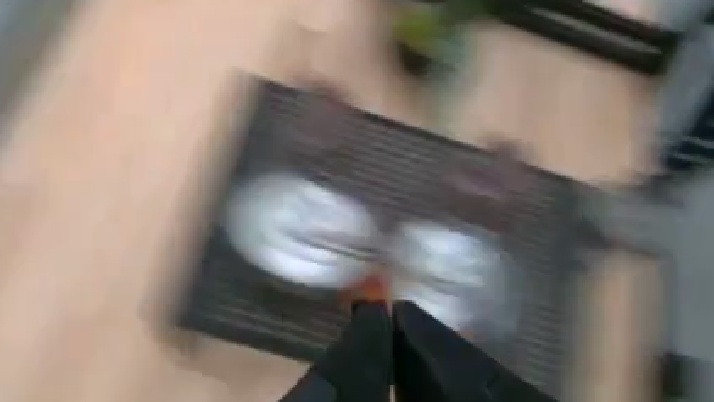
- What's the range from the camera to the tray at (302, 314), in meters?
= 0.390
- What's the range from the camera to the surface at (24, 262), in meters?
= 0.491
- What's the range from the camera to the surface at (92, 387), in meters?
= 0.461
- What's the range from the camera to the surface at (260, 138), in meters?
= 0.444
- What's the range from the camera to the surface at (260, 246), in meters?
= 0.322
